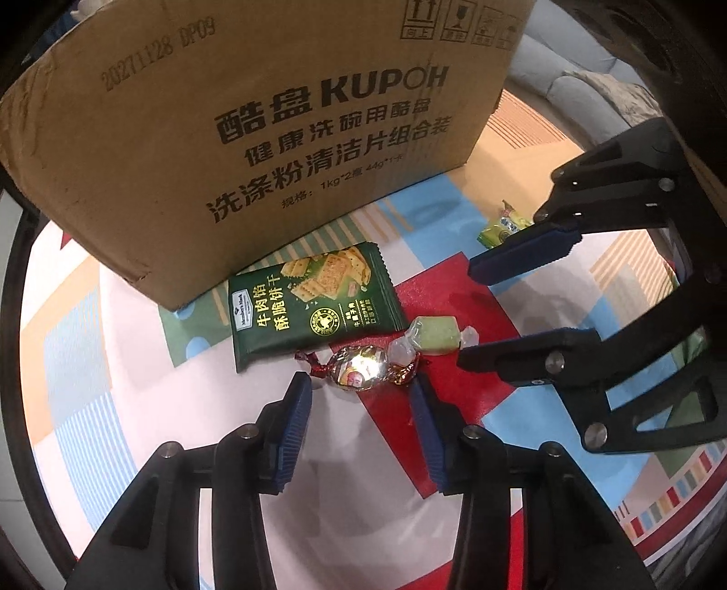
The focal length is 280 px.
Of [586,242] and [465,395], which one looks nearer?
[465,395]

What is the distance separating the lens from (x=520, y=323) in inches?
5.83

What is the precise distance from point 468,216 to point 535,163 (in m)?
0.130

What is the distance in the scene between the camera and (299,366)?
13.4 cm

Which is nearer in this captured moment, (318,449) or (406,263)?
(318,449)

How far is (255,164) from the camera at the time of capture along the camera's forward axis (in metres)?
0.090

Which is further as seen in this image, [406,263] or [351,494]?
[406,263]

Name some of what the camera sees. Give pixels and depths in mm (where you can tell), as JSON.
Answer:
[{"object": "dark green cracker packet", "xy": [314, 300], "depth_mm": 135}, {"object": "large brown cardboard box", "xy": [273, 114], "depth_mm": 75}, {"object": "gold-and-red foil candy", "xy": [361, 367], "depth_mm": 123}, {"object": "colourful play mat", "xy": [113, 363]}, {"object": "grey sofa", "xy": [580, 85]}, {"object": "small yellow-green packet", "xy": [502, 226], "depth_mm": 157}]

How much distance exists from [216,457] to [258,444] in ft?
0.044

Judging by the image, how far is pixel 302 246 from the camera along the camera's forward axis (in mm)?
157

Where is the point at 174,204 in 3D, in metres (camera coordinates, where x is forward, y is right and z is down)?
(0.080, -0.068, -0.038)

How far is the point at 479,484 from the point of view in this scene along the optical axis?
2.15 inches

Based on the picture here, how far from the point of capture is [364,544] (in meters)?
0.105

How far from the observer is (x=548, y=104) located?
0.527 meters

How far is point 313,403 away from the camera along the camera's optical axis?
0.129 meters

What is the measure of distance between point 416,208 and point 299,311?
10.0 cm

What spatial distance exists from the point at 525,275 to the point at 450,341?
78 mm

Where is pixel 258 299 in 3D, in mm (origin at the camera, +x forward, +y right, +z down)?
(132, -50, -4)
